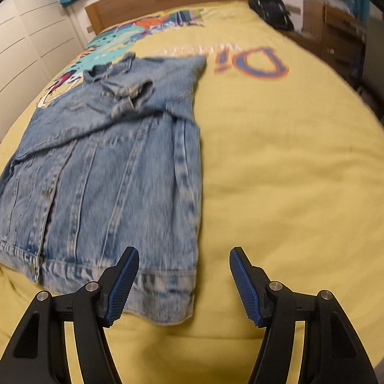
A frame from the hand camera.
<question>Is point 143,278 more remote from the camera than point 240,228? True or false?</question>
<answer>false</answer>
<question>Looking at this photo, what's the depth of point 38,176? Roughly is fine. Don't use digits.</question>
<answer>twenty-four centimetres</answer>
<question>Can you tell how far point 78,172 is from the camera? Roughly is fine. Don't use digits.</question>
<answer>twenty-two centimetres</answer>
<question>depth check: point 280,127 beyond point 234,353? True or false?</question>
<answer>true</answer>
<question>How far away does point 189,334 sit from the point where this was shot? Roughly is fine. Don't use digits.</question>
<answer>twelve centimetres</answer>
